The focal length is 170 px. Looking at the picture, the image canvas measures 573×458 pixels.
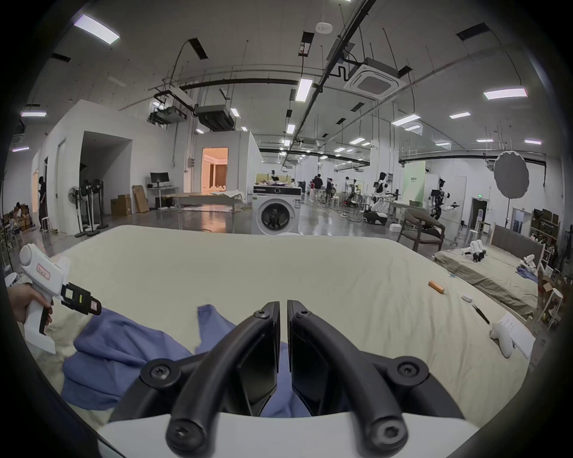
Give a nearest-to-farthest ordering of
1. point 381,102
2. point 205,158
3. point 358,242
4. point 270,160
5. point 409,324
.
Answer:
point 409,324
point 358,242
point 381,102
point 205,158
point 270,160

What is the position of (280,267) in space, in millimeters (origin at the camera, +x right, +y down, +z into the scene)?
(-20, 139, 604)

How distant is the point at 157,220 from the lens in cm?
339.1

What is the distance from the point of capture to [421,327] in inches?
11.39

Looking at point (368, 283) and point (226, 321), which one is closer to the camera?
point (226, 321)

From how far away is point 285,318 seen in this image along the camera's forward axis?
353mm

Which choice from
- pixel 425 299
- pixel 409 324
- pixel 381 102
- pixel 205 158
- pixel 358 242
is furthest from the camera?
pixel 205 158

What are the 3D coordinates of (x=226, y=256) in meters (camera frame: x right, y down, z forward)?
(-0.244, 0.109, 0.654)

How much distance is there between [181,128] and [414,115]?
26.355 feet

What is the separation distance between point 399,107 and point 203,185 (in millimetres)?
9712

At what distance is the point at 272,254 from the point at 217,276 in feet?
0.897

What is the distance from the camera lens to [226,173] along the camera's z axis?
6.465 meters

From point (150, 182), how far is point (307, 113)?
6186mm

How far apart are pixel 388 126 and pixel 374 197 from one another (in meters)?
4.033

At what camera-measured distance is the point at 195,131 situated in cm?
563.1

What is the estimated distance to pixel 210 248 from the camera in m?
0.716

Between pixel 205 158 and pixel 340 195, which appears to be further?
pixel 340 195

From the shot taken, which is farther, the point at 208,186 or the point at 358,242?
the point at 208,186

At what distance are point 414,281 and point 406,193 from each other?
17.923ft

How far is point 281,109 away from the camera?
7.445 meters

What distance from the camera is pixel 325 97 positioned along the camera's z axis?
6.052 metres

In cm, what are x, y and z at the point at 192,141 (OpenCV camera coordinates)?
(-385.1, -360.8, 566.6)

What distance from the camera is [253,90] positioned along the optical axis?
19.151 feet
